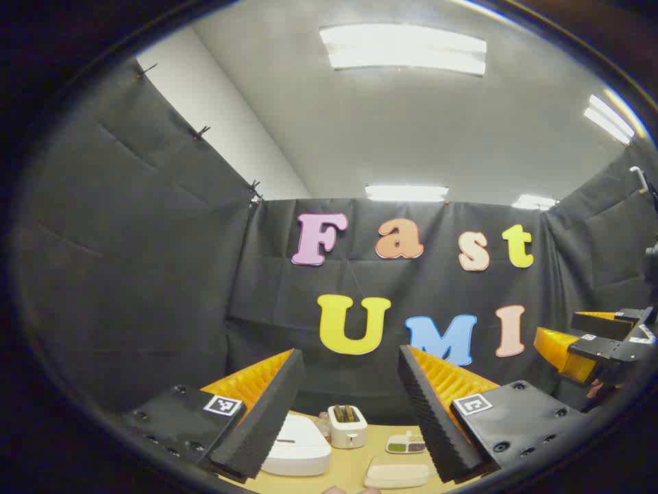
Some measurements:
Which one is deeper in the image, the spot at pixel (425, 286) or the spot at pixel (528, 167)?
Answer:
spot at pixel (528, 167)
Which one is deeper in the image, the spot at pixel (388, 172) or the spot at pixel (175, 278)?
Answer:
spot at pixel (388, 172)
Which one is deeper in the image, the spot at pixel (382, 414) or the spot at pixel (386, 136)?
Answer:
spot at pixel (386, 136)
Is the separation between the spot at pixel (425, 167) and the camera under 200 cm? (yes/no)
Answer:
No.
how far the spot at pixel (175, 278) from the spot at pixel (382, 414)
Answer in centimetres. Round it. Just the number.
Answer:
126
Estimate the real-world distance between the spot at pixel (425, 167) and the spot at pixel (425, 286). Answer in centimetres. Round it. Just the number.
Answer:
236
